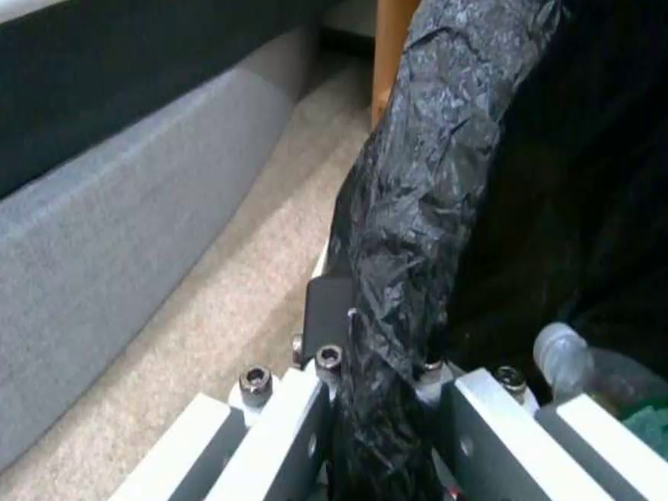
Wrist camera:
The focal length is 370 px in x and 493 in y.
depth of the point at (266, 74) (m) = 0.676
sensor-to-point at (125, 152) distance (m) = 0.413
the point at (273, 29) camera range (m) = 0.602
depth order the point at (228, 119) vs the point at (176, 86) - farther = point at (228, 119)
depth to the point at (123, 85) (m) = 0.400
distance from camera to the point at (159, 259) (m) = 0.485
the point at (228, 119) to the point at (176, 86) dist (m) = 0.111
